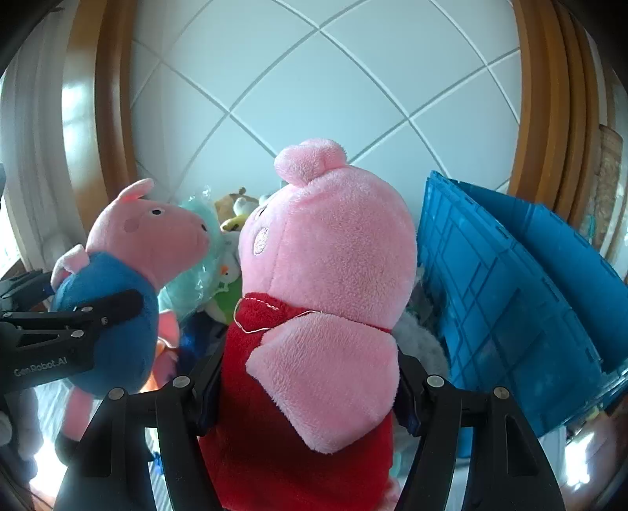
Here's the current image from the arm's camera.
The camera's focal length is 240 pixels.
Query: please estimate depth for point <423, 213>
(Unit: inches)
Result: 21.6 inches or so.
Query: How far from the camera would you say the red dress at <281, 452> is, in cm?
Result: Close to 6.8 centimeters.
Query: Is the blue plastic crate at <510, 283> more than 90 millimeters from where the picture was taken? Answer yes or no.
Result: yes
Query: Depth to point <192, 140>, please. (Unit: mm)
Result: It's roughly 721 millimeters from the lens.
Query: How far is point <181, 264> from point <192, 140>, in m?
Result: They're about 0.791 meters apart.
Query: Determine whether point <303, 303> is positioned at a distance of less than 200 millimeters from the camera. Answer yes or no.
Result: yes
